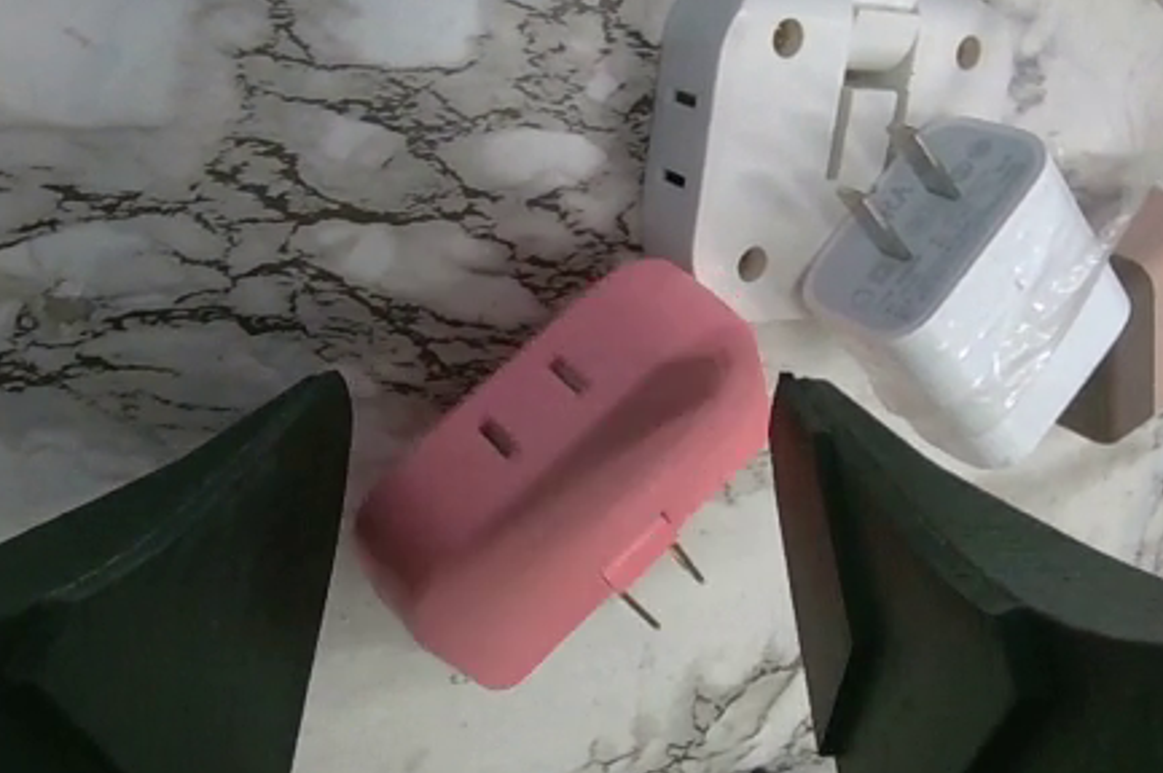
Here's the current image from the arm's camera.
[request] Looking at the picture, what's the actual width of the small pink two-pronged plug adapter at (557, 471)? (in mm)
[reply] 68 mm.
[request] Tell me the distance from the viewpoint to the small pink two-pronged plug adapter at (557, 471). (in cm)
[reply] 15.2 cm.
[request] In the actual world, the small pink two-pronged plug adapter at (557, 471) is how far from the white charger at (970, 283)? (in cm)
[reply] 6.7 cm.
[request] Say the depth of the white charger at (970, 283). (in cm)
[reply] 15.5 cm.
